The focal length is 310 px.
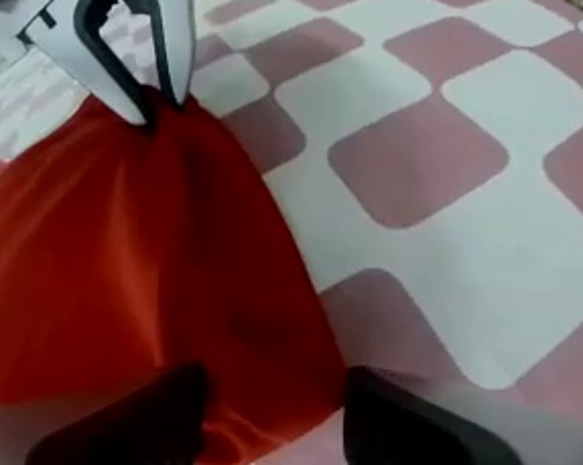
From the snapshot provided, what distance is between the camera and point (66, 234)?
13.0 cm

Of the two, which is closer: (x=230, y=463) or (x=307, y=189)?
(x=230, y=463)

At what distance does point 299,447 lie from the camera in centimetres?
9.9

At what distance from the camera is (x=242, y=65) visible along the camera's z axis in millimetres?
218

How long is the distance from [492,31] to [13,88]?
0.68 meters

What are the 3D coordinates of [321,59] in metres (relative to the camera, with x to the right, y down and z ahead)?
(0.023, -0.124, 0.201)

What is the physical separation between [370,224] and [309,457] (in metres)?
0.10

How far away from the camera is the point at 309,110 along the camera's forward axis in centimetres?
17.7

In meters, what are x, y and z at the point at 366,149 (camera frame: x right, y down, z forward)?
(0.040, -0.043, 0.154)

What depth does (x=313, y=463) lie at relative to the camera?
9.5cm

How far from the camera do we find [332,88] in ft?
0.60

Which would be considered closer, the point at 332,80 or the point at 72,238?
the point at 72,238

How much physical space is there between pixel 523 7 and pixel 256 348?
333 mm

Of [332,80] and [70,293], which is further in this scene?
[332,80]

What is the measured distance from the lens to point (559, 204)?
0.386 ft

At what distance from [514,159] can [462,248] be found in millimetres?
61

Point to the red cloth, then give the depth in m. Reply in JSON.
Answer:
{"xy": [82, 258], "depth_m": 0.125}

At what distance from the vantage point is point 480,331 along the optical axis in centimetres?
10.4
